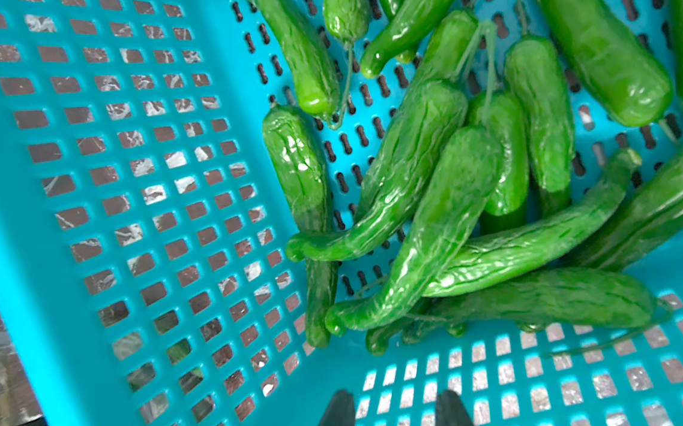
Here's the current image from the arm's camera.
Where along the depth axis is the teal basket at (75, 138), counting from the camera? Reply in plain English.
It's about 150 mm away.

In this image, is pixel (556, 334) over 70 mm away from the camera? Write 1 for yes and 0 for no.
1

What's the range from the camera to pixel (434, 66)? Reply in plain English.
I'd estimate 145 mm.

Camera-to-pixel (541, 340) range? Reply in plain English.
Estimated at 154 mm.

